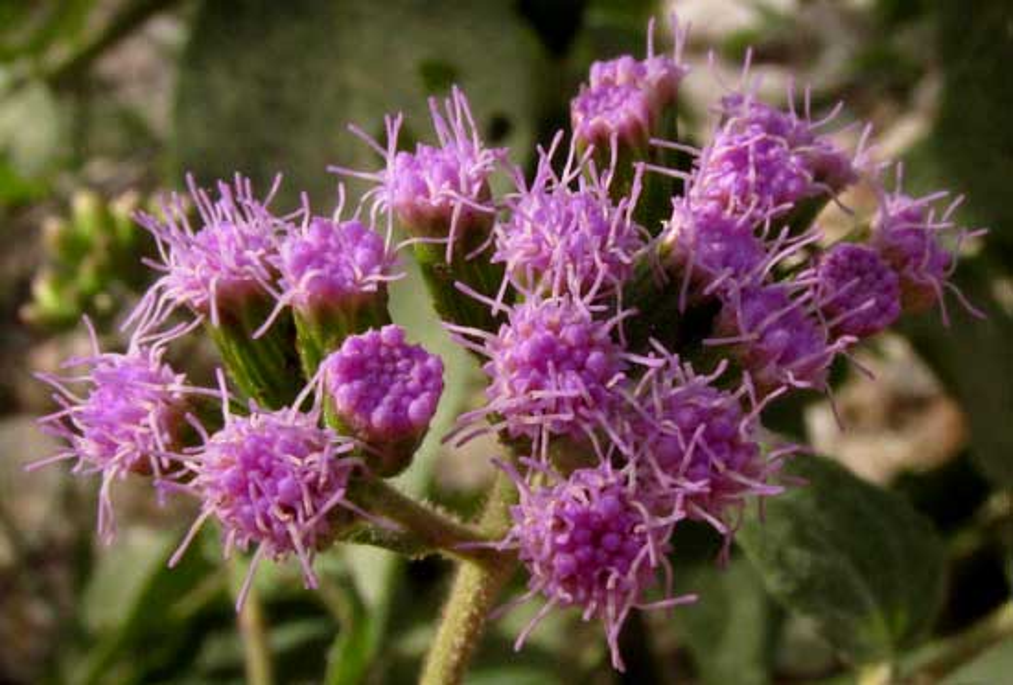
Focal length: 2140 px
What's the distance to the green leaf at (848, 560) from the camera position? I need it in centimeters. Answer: 12.9 cm.
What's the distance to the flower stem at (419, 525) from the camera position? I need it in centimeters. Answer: 10.5 cm.
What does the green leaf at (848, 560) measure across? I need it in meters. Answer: 0.012 m.
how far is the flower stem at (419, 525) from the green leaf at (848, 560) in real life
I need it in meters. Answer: 0.034 m.
